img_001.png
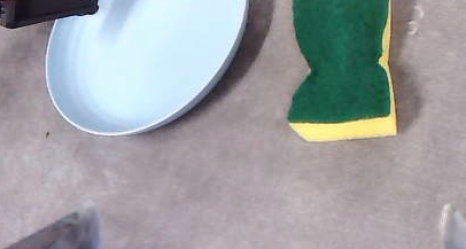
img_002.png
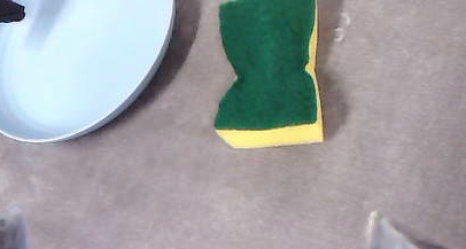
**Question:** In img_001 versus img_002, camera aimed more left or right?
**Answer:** left

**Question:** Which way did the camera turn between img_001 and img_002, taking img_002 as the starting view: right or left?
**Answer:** left

